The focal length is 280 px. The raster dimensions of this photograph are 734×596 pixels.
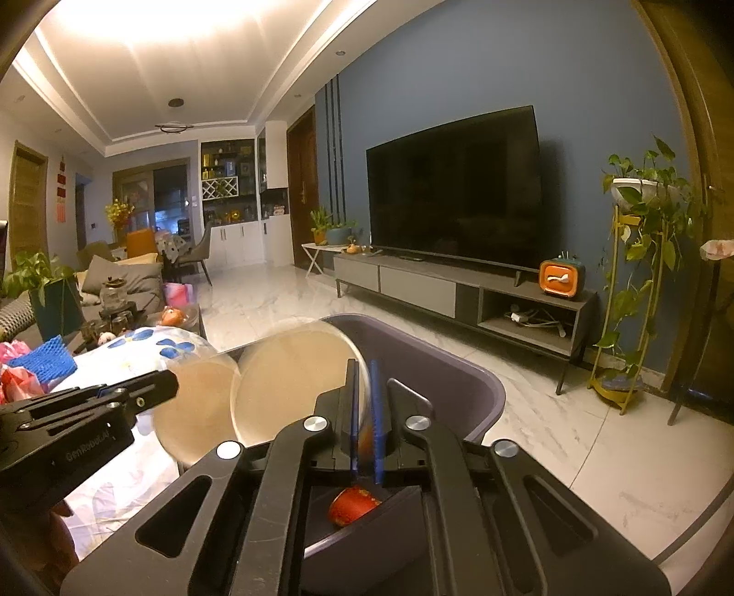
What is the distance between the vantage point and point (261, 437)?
0.12m

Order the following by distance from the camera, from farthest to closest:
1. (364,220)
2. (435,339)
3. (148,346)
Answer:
(364,220) > (435,339) > (148,346)

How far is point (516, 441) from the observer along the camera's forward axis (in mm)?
773

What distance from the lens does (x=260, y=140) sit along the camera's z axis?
4.10 meters

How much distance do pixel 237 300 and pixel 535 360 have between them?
2.60 m

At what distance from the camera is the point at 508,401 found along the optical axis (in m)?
0.98

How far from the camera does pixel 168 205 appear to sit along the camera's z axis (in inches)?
150.95

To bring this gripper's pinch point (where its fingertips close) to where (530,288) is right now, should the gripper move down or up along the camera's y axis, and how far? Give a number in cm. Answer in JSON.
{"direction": "up", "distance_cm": 9.5}

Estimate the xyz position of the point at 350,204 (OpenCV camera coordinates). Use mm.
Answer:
(-153, -996, 2794)

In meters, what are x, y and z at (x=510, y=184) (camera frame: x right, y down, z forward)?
(0.718, -0.579, 1.197)

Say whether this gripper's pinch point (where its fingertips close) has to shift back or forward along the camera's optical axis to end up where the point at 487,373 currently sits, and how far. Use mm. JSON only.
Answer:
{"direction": "forward", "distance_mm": 80}

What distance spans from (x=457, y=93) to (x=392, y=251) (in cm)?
132.2

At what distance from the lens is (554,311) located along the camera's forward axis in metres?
1.14

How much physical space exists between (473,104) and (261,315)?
219.5 cm

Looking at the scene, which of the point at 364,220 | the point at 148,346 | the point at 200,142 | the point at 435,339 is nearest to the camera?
the point at 148,346

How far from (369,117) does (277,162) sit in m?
2.43

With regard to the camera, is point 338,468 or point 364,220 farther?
point 364,220

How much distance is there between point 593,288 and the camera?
1.05m

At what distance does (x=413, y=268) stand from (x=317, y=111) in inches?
106.82

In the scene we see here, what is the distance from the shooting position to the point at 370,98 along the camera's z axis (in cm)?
212.9

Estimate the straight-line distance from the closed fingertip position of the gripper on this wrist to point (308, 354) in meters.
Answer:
0.03

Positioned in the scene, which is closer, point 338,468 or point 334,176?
point 338,468

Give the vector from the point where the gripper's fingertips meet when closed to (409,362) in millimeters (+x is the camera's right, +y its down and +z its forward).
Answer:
(43, 23, 145)

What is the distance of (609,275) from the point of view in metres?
0.84

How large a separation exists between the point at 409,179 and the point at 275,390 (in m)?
1.92

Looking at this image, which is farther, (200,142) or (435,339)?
(200,142)

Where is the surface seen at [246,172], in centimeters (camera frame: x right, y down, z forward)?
(-212.7, -230.5, 437.3)
